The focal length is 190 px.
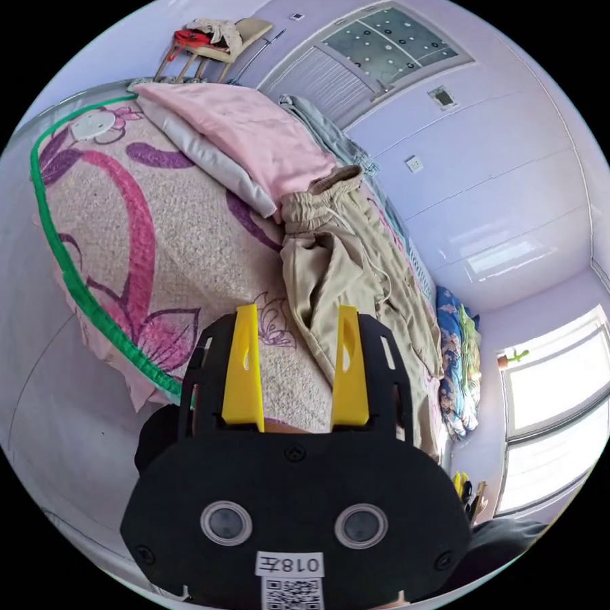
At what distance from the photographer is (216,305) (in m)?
0.150

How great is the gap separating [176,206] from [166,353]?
0.129 m

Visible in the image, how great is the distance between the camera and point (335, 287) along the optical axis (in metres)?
0.201

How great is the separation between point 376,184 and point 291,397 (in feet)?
4.326

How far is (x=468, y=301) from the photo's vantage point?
1467 mm

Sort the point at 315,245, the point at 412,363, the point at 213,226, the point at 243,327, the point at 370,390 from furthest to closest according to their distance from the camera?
the point at 412,363
the point at 315,245
the point at 213,226
the point at 243,327
the point at 370,390

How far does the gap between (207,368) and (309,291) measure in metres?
0.123

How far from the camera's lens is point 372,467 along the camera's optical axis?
0.041 m

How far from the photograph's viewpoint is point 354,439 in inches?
1.93

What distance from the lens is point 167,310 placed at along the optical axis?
125 millimetres

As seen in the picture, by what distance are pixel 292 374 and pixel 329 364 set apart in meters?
0.043

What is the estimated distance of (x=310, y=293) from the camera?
18.3 cm

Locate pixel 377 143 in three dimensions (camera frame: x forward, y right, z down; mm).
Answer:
(1010, 524, -1161)

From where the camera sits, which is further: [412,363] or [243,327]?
[412,363]

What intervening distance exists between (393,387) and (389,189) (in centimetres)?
157.3

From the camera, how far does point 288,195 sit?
7.51 inches

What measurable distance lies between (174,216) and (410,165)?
1.555 meters

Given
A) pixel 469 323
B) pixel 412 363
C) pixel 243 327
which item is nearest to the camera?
pixel 243 327

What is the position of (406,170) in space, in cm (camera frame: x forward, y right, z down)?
(105.8, 73.9, -97.6)

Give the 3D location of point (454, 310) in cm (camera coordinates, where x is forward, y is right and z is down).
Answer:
(120.0, 114.8, 3.9)

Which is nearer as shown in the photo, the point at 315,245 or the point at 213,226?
the point at 213,226

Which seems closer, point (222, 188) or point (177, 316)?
point (177, 316)

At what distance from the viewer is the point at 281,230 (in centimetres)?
22.0
